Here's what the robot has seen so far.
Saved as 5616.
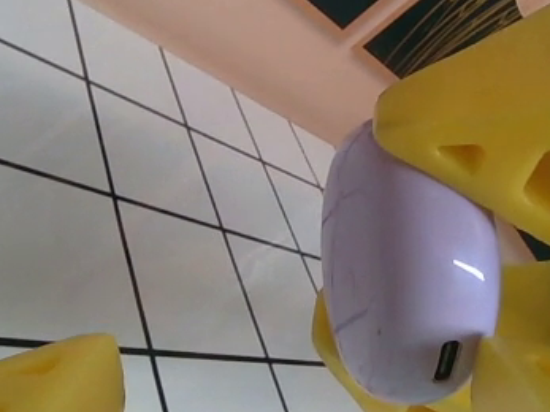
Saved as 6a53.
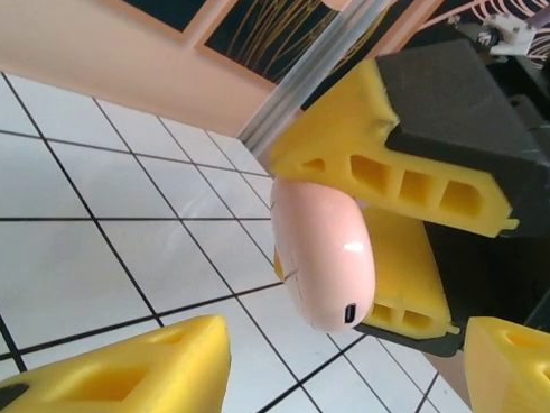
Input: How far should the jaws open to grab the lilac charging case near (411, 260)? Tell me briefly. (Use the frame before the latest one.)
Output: roughly 2.9cm
